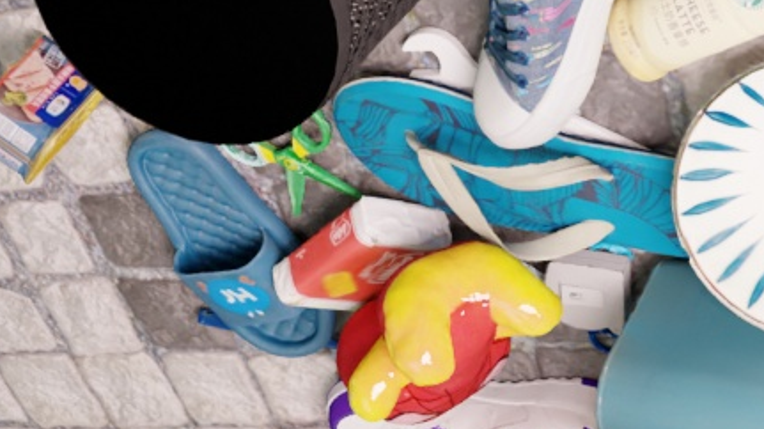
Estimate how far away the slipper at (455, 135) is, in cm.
106.8
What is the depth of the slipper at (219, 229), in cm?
119.6
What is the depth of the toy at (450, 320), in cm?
112.6
